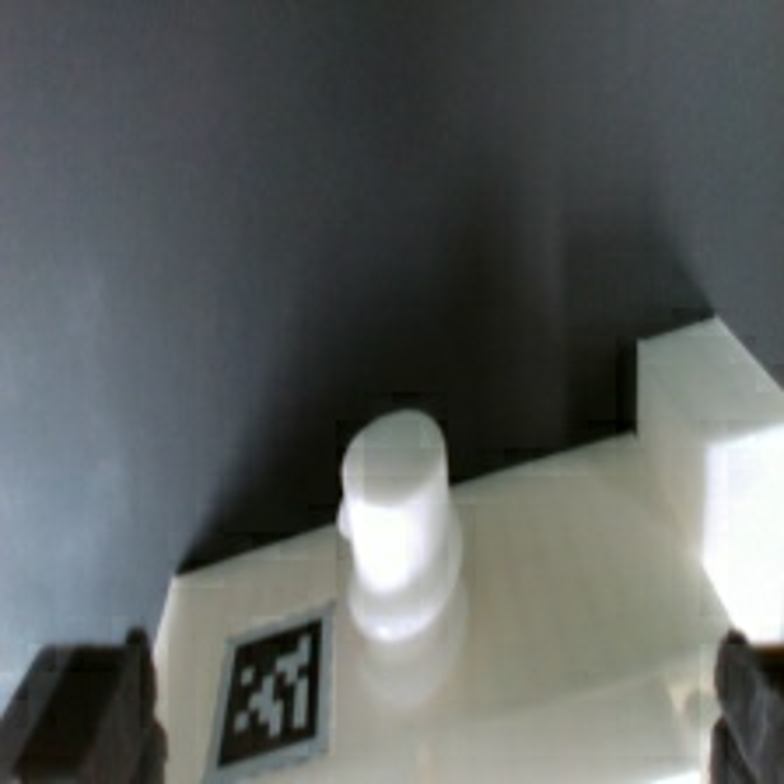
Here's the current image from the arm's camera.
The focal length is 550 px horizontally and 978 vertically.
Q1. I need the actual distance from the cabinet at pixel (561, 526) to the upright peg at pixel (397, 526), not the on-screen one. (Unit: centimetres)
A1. about 4.8 centimetres

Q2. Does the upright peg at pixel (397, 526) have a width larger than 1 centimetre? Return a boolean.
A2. true

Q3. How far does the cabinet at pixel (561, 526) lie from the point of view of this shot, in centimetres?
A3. about 12.7 centimetres

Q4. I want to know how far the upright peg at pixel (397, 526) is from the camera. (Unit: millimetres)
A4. about 98 millimetres

